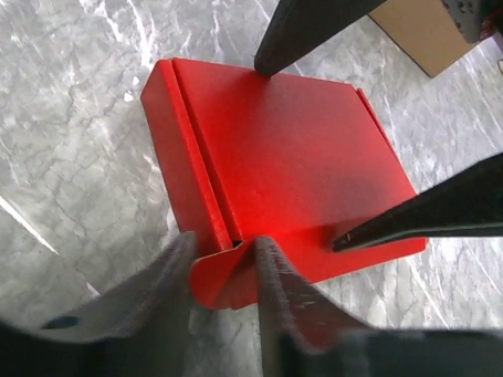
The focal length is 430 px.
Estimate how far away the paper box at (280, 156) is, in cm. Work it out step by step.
Actual size ≈ 9.5 cm
Edges: (256, 74), (317, 282)
Apparent size = √((317 - 256)² + (282 - 74)²) = 217 px
Distance = focal length · actual size / apparent size = 430 · 9.5 / 217 = 18.8 cm
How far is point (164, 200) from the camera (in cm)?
16.9
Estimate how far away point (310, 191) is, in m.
0.175
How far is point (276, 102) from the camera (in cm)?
19.5
